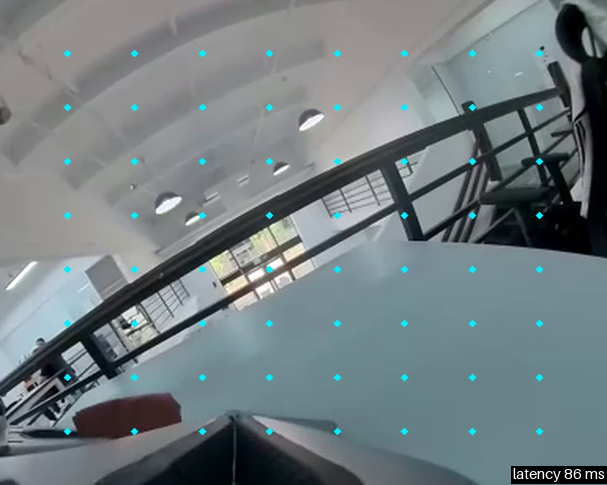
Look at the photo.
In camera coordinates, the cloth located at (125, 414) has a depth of 0.14m.
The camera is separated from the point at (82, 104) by 2.28m.
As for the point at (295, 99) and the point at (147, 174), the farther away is the point at (295, 99).
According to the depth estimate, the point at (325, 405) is 0.21m from the camera.
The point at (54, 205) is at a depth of 2.64m.
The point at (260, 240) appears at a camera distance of 7.40m.
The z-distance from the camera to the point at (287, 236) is 7.65m.
